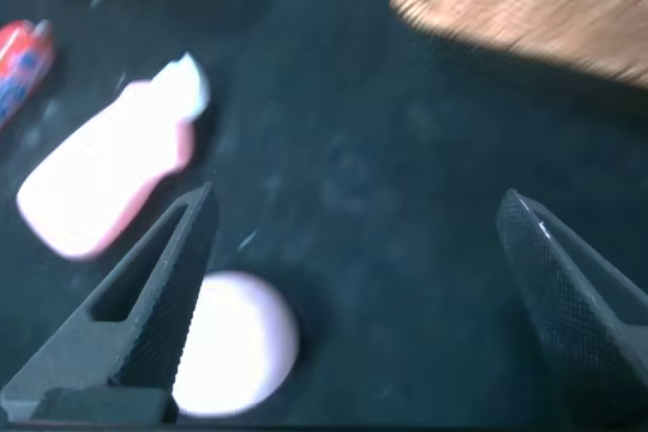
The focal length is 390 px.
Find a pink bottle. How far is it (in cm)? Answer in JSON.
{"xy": [103, 168], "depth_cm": 20.4}
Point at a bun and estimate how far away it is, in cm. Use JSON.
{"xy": [234, 348], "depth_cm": 17.7}
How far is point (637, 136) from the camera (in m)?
0.193
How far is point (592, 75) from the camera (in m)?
0.197
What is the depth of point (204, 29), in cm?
22.7
